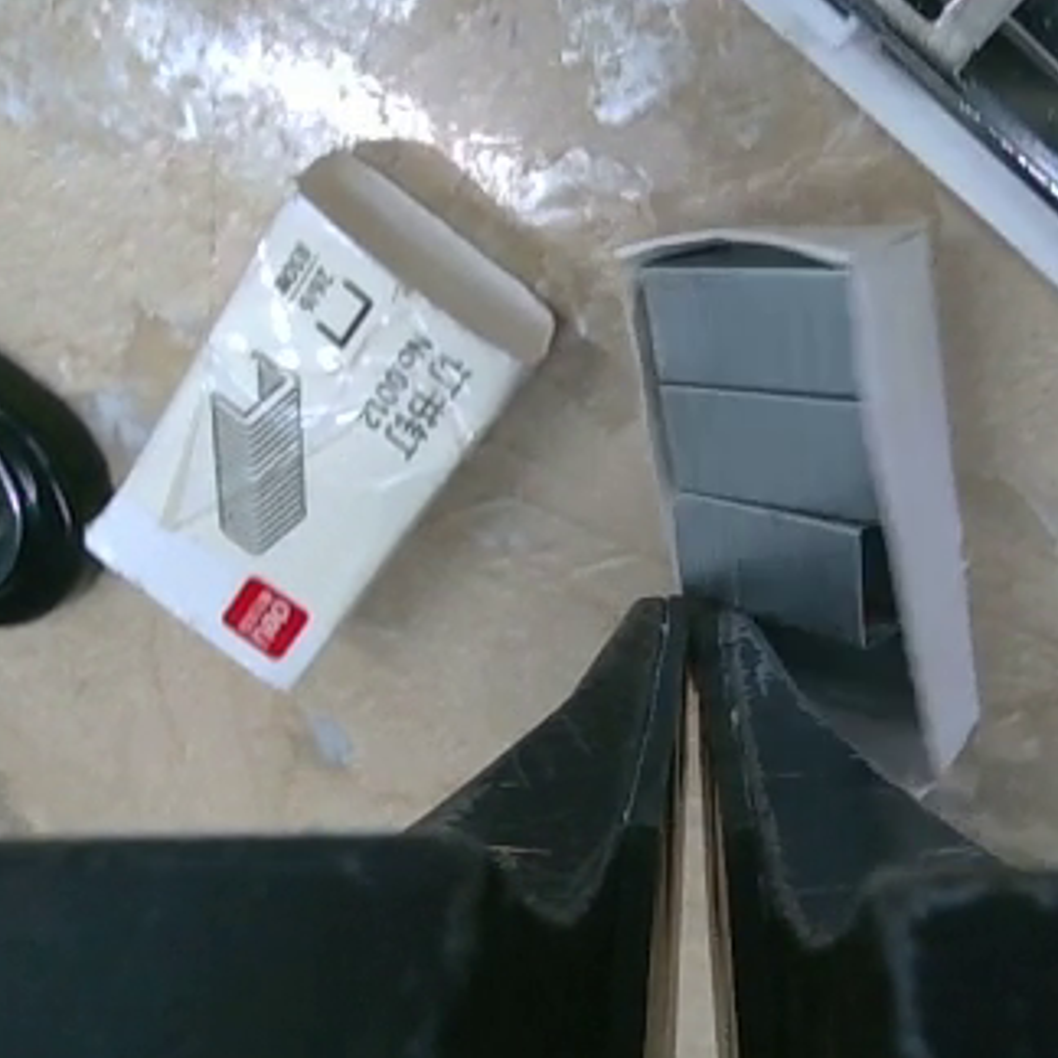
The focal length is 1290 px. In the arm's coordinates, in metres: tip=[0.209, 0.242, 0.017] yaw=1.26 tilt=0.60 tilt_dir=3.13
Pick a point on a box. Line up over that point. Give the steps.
Box: at (370, 347)
Spot straight below the gripper: (707, 599)
Gap right in the image ~ -0.031 m
Gap up in the image ~ 0.034 m
Image right, in the arm's axes = (cos(yaw), sin(yaw)) = (cos(1.26), sin(1.26)) = (0.306, 0.952)
Image up, in the arm's axes = (-sin(yaw), cos(yaw)) = (-0.952, 0.306)
Move = gap right * image right + gap up * image up = -0.031 * (0.306, 0.952) + 0.034 * (-0.952, 0.306) = (-0.042, -0.019) m
Goal = tip + move = (0.209, 0.242) + (-0.042, -0.019) = (0.167, 0.223) m
Distance to move = sqrt((-0.042)**2 + (-0.019)**2) = 0.046 m
Lined up already (within 0.02 m)? 0.046 >= 0.02, so no
